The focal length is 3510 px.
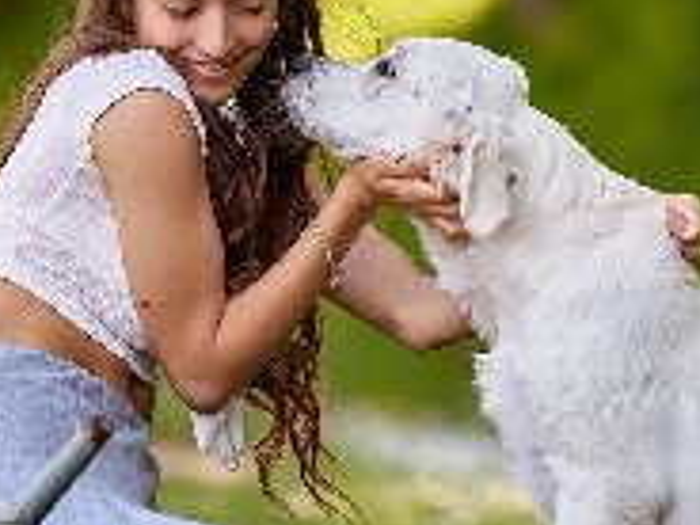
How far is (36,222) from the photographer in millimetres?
5929

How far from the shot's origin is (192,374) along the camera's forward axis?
5849mm

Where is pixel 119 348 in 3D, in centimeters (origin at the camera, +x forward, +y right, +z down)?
(595, -39, 14)

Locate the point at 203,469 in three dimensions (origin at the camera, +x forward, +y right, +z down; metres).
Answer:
(14.14, -0.59, 0.83)

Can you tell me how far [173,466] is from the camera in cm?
1403

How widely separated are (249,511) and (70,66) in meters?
4.41

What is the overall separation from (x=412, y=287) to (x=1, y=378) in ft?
2.86

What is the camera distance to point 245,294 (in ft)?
19.1

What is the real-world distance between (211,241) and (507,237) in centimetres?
49

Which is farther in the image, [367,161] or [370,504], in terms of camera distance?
[370,504]

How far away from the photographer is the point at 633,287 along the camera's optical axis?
5.62 metres

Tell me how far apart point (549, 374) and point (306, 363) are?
3.38ft

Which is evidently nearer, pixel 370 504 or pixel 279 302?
pixel 279 302

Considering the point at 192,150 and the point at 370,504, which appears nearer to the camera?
the point at 192,150

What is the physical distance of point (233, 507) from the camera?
412 inches

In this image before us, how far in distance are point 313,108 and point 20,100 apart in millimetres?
715

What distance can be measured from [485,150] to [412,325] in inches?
29.0

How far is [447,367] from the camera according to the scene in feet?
64.5

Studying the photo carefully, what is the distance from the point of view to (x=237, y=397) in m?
6.16

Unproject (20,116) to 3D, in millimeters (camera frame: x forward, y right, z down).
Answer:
(6249, -585, -260)

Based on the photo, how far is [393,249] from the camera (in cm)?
650
